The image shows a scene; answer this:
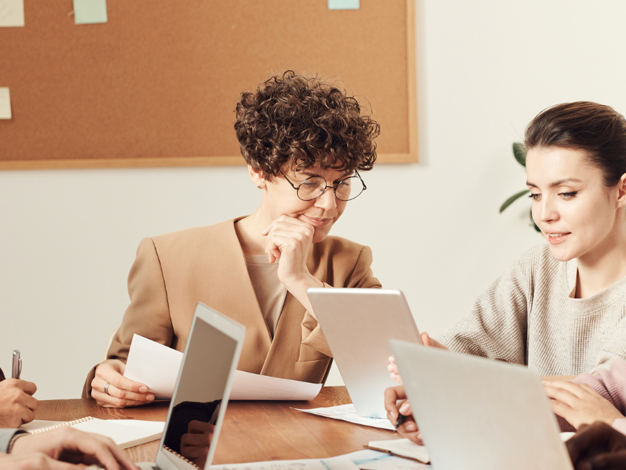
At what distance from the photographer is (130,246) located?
3.73 m

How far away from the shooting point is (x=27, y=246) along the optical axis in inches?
146

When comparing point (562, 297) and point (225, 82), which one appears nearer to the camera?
point (562, 297)

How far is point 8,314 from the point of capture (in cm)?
373

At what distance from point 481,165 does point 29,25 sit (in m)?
1.50

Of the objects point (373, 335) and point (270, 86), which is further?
point (270, 86)

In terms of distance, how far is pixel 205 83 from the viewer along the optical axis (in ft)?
12.1

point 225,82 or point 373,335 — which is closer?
point 373,335

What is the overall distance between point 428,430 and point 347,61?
8.15 feet

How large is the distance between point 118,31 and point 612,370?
2.25m

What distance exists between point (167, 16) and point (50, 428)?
2014mm

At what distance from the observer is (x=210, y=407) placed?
1.47 m

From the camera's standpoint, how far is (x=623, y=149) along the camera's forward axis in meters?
2.22

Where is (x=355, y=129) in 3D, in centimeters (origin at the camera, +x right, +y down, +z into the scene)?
(9, -22, 242)

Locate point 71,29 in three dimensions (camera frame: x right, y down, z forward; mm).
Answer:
(-749, -644, 3645)

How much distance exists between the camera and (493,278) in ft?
12.6

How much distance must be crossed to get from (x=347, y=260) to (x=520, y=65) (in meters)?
1.48

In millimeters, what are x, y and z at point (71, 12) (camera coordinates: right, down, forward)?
(-748, -697, 3639)

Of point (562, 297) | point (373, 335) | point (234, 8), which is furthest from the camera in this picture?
point (234, 8)

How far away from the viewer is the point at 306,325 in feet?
7.81

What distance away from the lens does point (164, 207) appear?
3.72 m

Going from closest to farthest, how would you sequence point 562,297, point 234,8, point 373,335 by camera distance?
point 373,335
point 562,297
point 234,8

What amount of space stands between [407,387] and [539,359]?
1059mm
